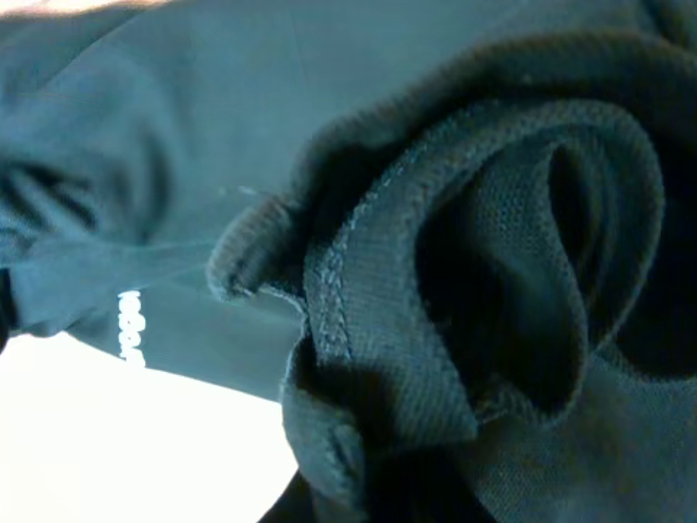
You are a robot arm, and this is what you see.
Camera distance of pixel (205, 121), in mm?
193 mm.

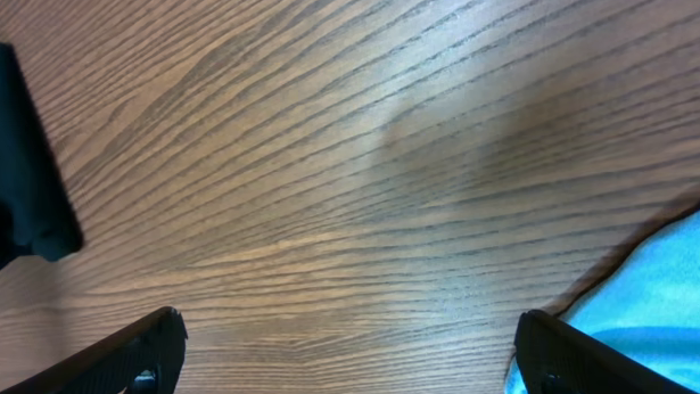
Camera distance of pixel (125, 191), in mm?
269 mm.

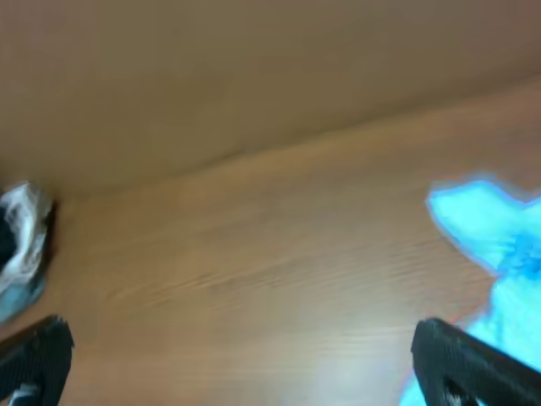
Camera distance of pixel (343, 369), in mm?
498 mm.

